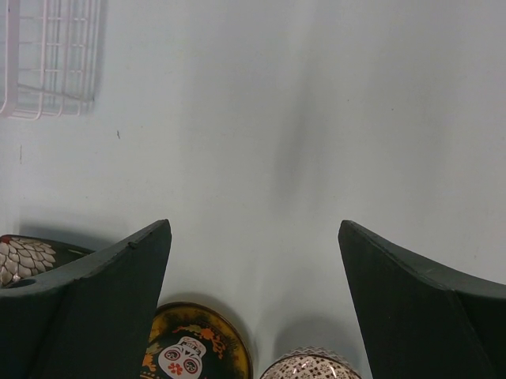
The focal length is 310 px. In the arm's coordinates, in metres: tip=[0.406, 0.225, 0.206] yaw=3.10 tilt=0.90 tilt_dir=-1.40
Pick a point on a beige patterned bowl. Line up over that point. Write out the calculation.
Beige patterned bowl: at (310, 362)
Going straight down, the gripper lands at: (302, 204)
Error right in the picture ≈ 0.014 m
Error up in the picture ≈ -0.137 m
Picture right, in the arm's axes = (cos(yaw), sin(yaw)) = (cos(3.10), sin(3.10)) = (-0.999, 0.042)
Picture up, in the arm's axes = (-sin(yaw), cos(yaw)) = (-0.042, -0.999)
Move = error right × picture right + error up × picture up = 0.014 × (-0.999, 0.042) + (-0.137) × (-0.042, -0.999) = (-0.008, 0.137) m
Target = tip + move = (0.406, 0.225) + (-0.008, 0.137) = (0.398, 0.362) m
Length of the move = √((-0.008)² + 0.137²) = 0.137 m
Lined up before the move (within 0.02 m)? 0.137 ≥ 0.02, so no
